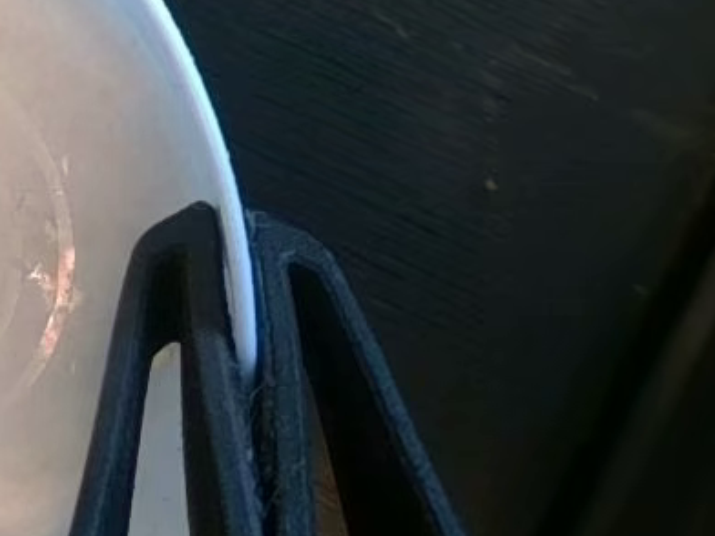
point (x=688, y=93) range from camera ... 19.9 centimeters.
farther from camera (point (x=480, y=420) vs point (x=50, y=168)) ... Point (x=480, y=420).
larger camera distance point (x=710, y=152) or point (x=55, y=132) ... Point (x=710, y=152).
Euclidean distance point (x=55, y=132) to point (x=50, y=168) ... 0.5 centimeters.
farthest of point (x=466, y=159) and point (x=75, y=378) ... Point (x=466, y=159).
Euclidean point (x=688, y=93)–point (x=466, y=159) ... 3.6 centimeters.
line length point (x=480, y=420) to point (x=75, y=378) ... 7.2 centimeters.
